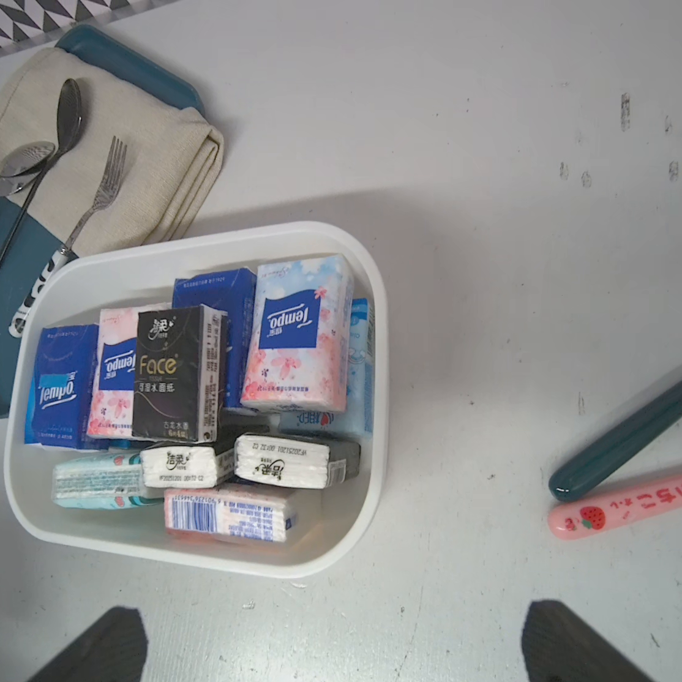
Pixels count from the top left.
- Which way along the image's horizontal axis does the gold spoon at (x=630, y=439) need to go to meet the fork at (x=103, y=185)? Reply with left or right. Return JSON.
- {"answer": "left"}
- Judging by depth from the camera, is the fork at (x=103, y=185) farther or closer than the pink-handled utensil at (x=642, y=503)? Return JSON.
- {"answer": "farther"}
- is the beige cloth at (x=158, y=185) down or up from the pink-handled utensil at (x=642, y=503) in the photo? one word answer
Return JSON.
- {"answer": "up"}
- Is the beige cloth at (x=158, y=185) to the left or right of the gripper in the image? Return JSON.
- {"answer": "left"}
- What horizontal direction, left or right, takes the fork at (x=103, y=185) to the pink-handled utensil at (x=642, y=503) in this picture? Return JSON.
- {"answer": "right"}
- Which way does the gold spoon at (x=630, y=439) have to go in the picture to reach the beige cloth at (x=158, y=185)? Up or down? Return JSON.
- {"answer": "up"}
